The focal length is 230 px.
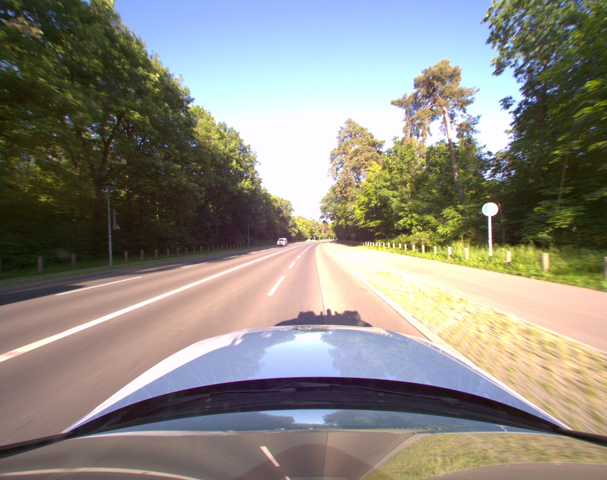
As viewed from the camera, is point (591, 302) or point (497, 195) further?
point (497, 195)

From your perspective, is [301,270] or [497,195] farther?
[497,195]

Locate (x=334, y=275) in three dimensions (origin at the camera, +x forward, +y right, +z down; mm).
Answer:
(9587, 1138, 1520)

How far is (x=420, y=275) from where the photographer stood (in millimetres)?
8796

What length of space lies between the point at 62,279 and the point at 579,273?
58.6ft

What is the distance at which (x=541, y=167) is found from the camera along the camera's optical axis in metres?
15.0

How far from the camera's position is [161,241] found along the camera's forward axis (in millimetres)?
25069

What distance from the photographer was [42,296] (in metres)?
6.27

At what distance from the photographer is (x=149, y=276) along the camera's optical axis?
9452 millimetres

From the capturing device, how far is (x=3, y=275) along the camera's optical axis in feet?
34.4

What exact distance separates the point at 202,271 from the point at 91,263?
12.2 metres

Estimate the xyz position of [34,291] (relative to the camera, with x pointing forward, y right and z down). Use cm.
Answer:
(680, -817, 156)

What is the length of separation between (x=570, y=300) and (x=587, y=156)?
359 inches

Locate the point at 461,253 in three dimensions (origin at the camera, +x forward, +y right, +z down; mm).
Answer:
(12936, 8750, 829)

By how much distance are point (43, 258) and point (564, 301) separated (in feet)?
76.5

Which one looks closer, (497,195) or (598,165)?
(598,165)

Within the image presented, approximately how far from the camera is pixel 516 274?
27.6 ft

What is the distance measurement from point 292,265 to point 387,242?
17.7 m

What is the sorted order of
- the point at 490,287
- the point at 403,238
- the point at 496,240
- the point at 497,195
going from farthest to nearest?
1. the point at 403,238
2. the point at 496,240
3. the point at 497,195
4. the point at 490,287

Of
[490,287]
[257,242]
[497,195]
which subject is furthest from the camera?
[257,242]

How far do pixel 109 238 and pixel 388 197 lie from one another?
2724 cm

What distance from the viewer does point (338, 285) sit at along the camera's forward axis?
7341 mm

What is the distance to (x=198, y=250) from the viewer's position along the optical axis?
93.2ft
